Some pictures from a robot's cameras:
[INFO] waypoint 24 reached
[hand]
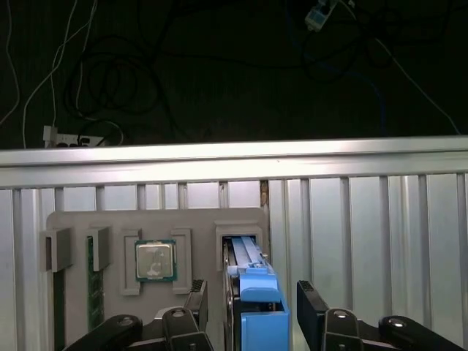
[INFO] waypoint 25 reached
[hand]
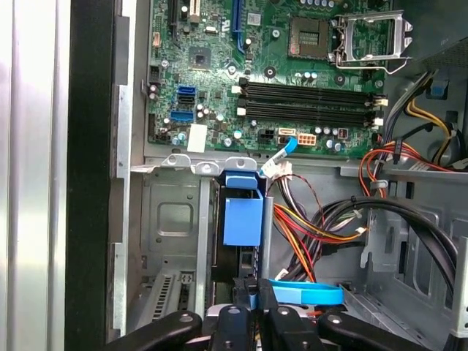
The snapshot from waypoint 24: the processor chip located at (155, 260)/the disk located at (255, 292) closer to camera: disk
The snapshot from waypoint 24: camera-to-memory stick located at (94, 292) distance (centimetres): 25.2
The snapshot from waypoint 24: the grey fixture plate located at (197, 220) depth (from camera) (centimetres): 27.3
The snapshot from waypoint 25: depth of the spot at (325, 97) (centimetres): 29.7
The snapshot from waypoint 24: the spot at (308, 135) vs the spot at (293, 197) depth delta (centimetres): 83.1
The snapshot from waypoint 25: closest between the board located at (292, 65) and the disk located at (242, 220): disk
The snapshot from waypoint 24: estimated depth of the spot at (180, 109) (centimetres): 109.8
